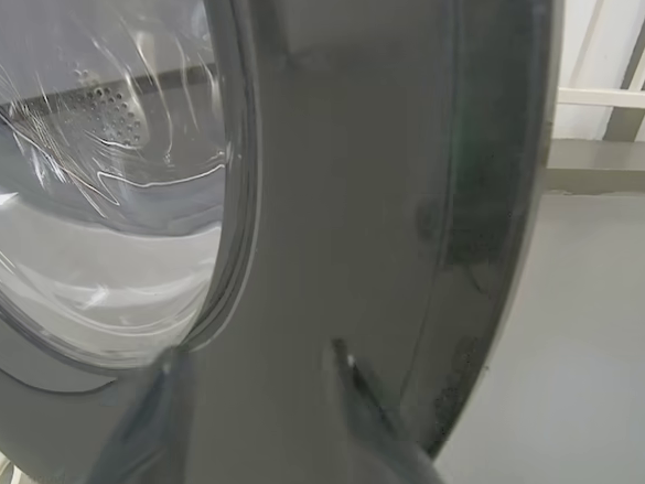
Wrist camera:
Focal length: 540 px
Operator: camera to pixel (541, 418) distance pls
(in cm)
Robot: 72.4 cm
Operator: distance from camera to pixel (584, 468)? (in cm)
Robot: 65.9 cm
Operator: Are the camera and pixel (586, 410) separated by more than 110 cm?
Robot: no
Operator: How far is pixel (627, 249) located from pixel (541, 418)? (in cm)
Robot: 61.5 cm
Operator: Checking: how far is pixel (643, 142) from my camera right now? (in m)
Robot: 1.643 m
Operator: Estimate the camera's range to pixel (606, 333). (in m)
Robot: 0.911 m
